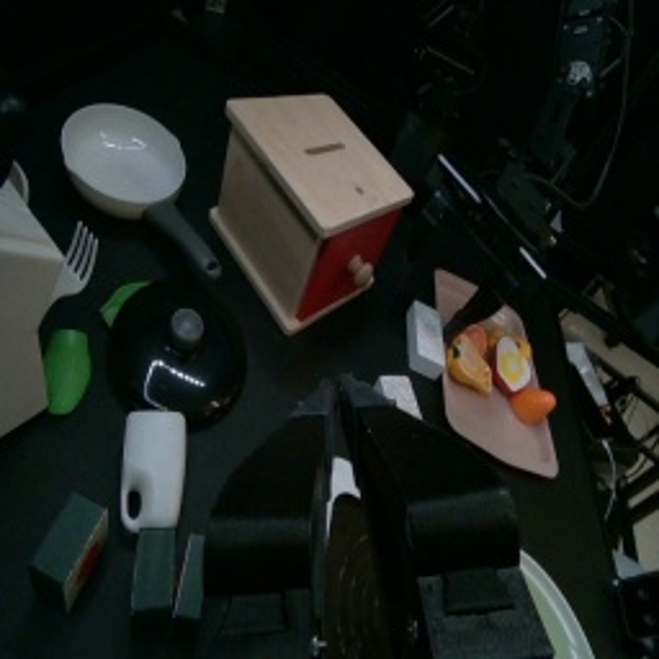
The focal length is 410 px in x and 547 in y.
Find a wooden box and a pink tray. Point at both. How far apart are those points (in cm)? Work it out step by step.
Wooden box: at (307, 207), depth ≈ 30.7 cm
Pink tray: at (490, 423), depth ≈ 40.9 cm
Gap across the image ≈ 22.8 cm
Depth gap = 40.9 - 30.7 = 10.2 cm
Distance = √(gap across the image² + depth gap²) = √(22.8² + 10.2²) = 25.0 cm
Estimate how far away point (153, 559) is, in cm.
20.0
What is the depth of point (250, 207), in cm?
35.8
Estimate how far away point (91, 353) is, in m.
0.285
